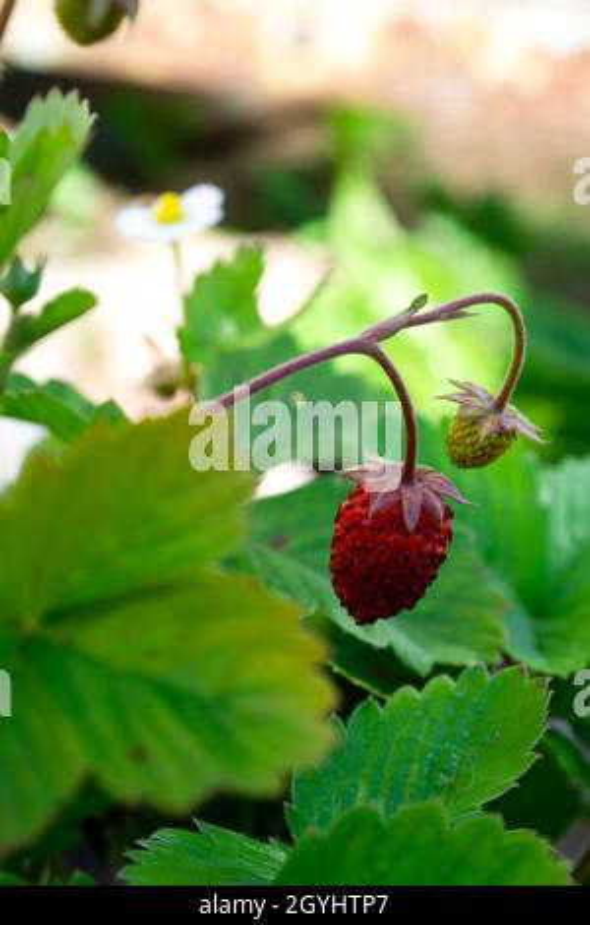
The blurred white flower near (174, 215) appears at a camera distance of 0.36 meters.
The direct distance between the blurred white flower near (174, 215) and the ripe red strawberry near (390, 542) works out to 0.13 meters.
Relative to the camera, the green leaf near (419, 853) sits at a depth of 0.22 meters.
